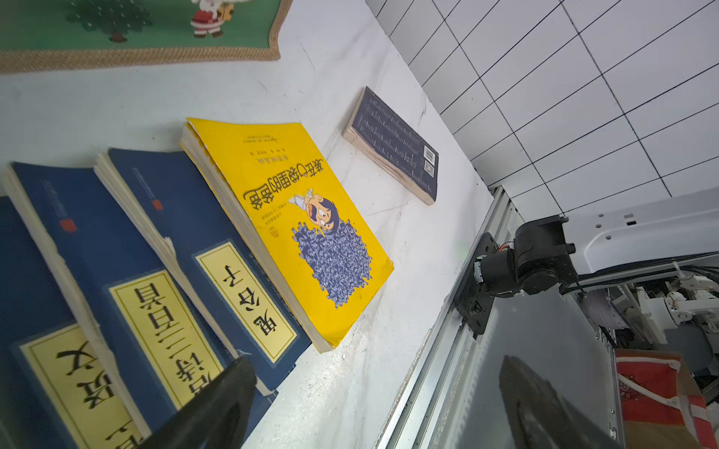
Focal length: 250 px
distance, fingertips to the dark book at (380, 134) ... 360 mm
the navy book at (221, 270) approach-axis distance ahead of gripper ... 89 mm
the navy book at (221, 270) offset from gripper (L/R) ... 111 mm left
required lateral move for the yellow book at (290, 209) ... left
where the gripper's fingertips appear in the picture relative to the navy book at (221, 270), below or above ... below
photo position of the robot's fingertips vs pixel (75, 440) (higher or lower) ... higher
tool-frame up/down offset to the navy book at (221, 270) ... 23 mm down
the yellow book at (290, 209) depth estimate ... 237 mm
